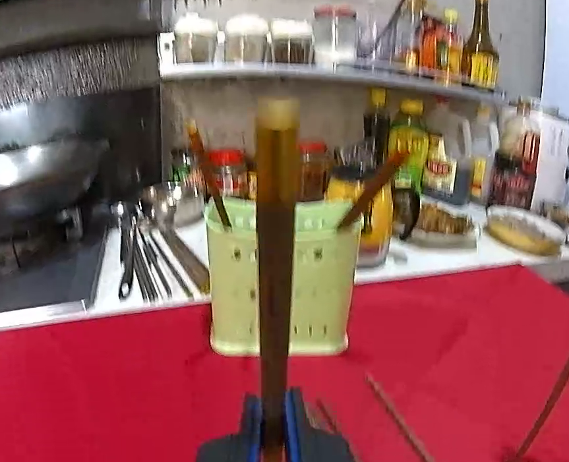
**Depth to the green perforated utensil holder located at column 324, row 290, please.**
It's about 37.3 centimetres away.

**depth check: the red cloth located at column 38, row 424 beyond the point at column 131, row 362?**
no

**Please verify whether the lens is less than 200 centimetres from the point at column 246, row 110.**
yes

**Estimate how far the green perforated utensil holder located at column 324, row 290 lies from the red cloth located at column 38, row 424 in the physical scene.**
About 28.8 centimetres, straight-line.

